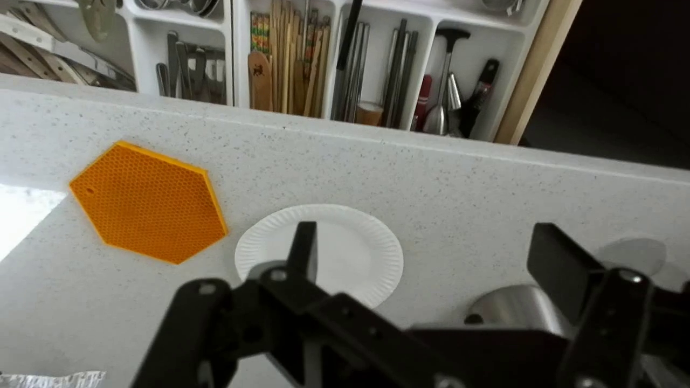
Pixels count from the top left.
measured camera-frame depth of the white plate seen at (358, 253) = 54.4 cm.
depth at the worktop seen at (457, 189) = 47.9 cm.
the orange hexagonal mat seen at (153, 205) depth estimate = 49.0 cm.
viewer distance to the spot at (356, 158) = 45.4 cm.
